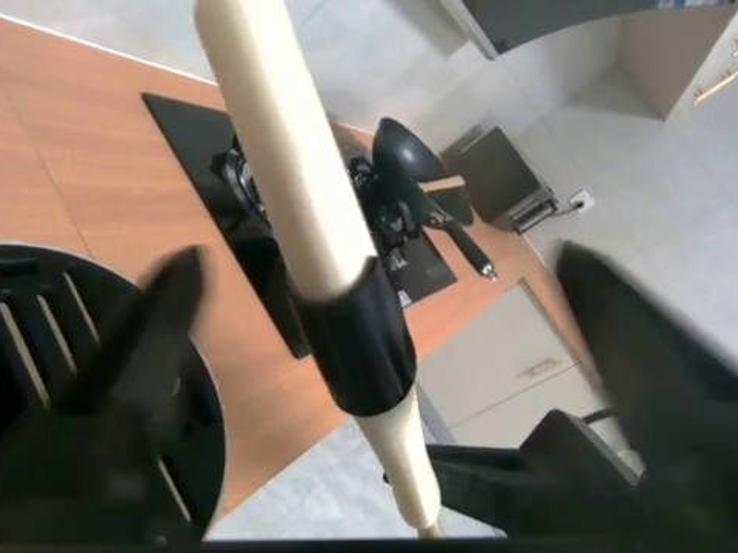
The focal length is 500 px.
The depth gap between the surface at 209,182 and the farther surface at 319,524 is 0.98 meters.
The distance from the camera to the surface at 518,238 is 2.04 meters.
The distance between the lens and the surface at 631,182 is 2.03 meters.
Between the surface at 518,238 and the surface at 520,102, the distance is 0.53 meters.
The surface at 591,25 lies at a distance from the surface at 209,182 of about 1.34 meters.
